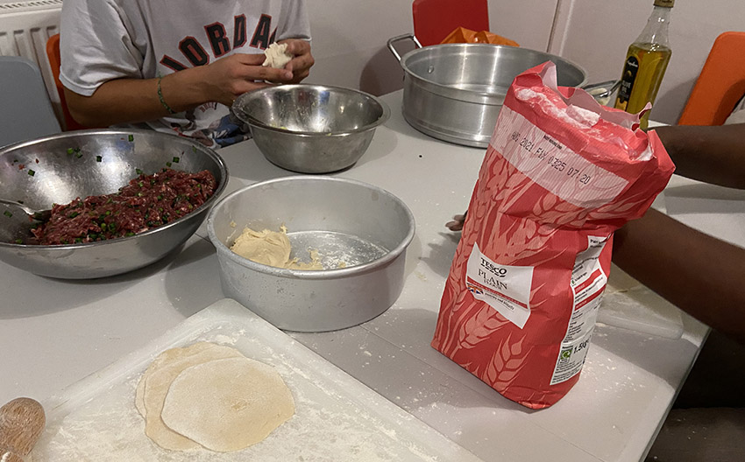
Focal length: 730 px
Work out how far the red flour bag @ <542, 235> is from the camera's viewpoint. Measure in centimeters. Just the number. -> 49.5
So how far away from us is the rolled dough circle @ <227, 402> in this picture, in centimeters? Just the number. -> 53.9
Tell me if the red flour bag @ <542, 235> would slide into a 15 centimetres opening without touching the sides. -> yes
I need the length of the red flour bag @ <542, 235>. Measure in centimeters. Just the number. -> 21.6
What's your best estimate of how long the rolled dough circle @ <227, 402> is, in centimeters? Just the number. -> 9.6
